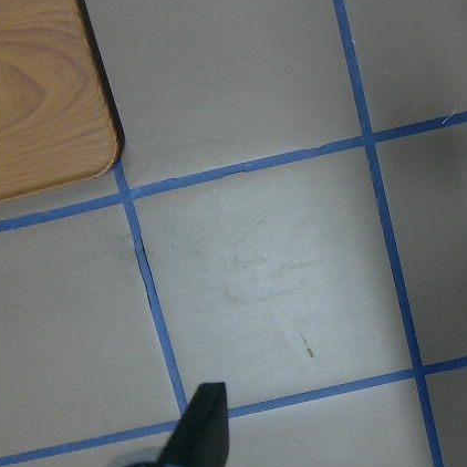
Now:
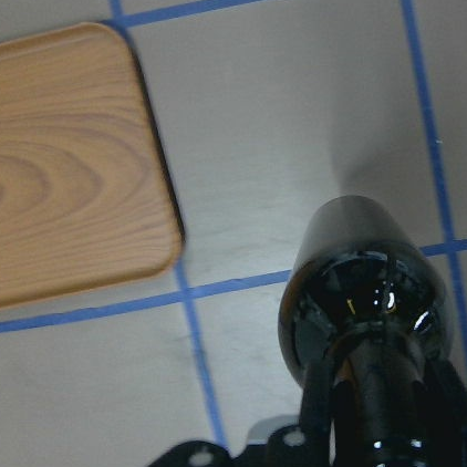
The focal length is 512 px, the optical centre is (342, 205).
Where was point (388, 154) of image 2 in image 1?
[307, 55]
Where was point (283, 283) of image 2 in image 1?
[217, 180]
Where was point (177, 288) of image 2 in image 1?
[118, 189]
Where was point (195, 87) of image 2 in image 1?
[128, 1]
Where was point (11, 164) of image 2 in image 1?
out of view
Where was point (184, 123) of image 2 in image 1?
[119, 34]
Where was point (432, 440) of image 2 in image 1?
on the gripper
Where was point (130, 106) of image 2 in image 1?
[68, 20]
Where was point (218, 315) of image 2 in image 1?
[157, 214]
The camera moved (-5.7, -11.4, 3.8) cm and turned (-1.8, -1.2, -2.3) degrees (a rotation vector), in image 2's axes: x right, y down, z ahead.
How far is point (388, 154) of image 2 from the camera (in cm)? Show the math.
Same point in image 1: (307, 55)
Lens distortion: small
Without the rotation = (307, 55) rotated by (1.8, 1.2, 2.3) degrees = (324, 36)
Parallax in y = 36 - 154 = -118 px
Pixels from centre = 36 - 205 = -169 px
Depth = (focal length * move down - pixels from centre * move ahead) / parallax = (512 * (-11.4) - (-169) * 3.8) / (-118) = (-5836.8 - (-642.2)) / (-118) = -5194.6 / (-118) = 44.0 cm
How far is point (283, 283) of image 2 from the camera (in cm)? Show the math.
Same point in image 1: (217, 180)
Lens distortion: small
Without the rotation = (217, 180) rotated by (1.8, 1.2, 2.3) degrees = (229, 159)
Parallax in y = 159 - 283 = -124 px
Pixels from centre = 159 - 205 = -46 px
Depth = (focal length * move down - pixels from centre * move ahead) / parallax = (512 * (-11.4) - (-46) * 3.8) / (-124) = (-5836.8 - (-174.8)) / (-124) = -5662 / (-124) = 45.7 cm
